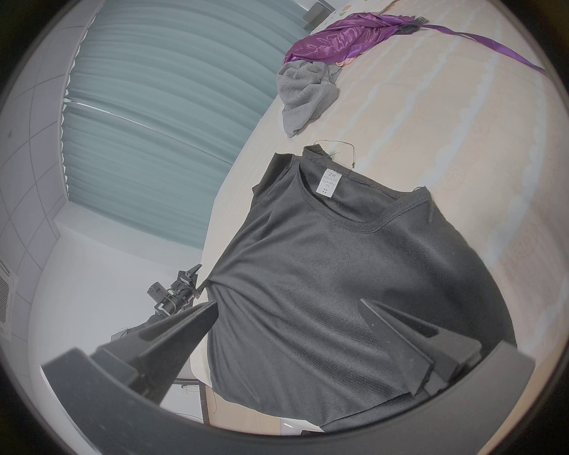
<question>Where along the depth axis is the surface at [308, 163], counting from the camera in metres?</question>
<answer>About 0.20 metres from the camera.</answer>
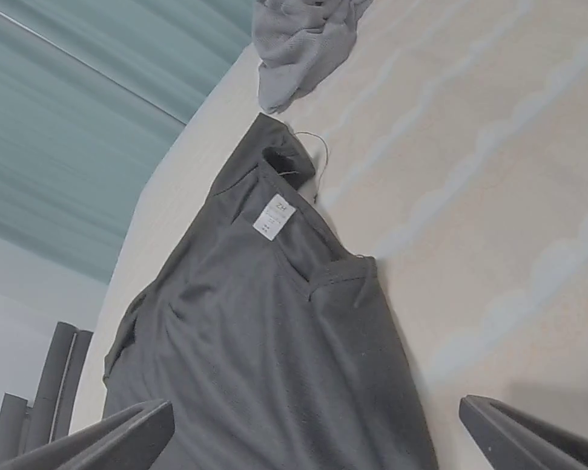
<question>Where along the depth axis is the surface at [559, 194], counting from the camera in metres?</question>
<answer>About 0.11 metres from the camera.</answer>
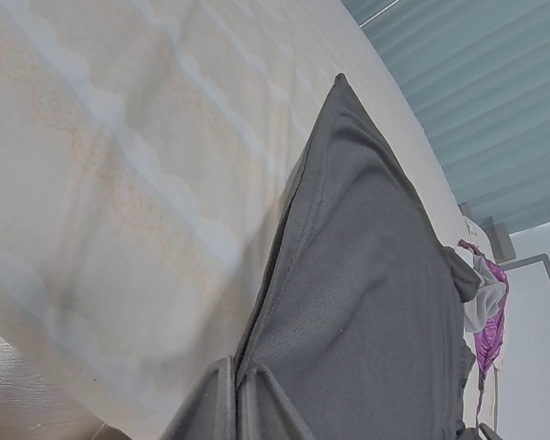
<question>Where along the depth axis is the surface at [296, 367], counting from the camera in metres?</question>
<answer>About 0.14 metres from the camera.</answer>
